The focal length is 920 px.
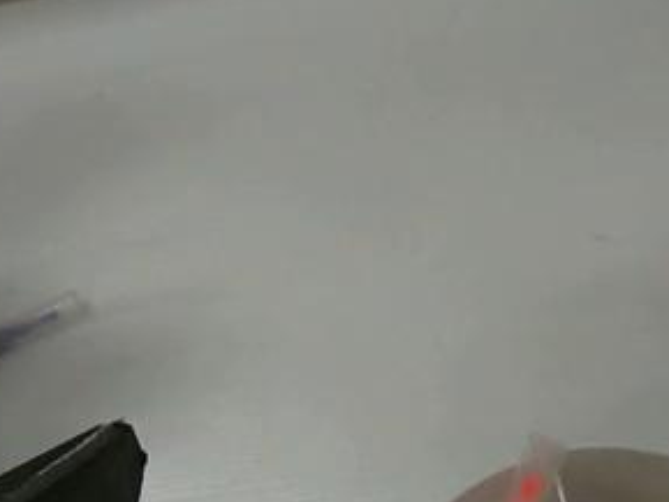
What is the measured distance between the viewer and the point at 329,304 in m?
0.44

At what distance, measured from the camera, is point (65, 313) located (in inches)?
18.53

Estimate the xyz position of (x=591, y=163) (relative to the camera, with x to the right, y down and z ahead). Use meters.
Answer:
(0.127, -0.043, 0.448)

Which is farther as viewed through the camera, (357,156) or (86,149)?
(86,149)

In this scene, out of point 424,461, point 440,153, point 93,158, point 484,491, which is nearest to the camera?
point 484,491

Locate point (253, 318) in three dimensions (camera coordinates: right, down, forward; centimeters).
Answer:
(-3.9, 3.3, 44.5)

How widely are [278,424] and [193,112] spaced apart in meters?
0.20

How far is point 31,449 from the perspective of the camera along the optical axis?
0.43 m

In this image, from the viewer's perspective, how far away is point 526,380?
39.7 cm

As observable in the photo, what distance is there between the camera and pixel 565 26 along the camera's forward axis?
0.49 meters

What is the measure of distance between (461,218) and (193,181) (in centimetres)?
14.7

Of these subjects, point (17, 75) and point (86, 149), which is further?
point (17, 75)

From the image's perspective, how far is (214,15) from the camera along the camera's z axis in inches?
21.97

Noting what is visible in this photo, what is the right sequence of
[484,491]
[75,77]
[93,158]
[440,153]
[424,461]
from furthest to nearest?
[75,77] → [93,158] → [440,153] → [424,461] → [484,491]

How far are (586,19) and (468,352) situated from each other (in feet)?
0.68

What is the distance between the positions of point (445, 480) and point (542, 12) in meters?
0.27

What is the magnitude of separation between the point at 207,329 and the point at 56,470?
0.33 m

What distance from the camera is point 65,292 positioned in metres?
0.48

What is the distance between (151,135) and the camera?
0.52 metres

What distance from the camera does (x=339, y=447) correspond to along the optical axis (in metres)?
0.40

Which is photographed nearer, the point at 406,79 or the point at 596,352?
the point at 596,352

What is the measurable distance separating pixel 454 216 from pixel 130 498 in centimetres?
32.0

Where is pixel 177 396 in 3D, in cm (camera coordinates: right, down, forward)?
(-7.3, 6.9, 43.2)
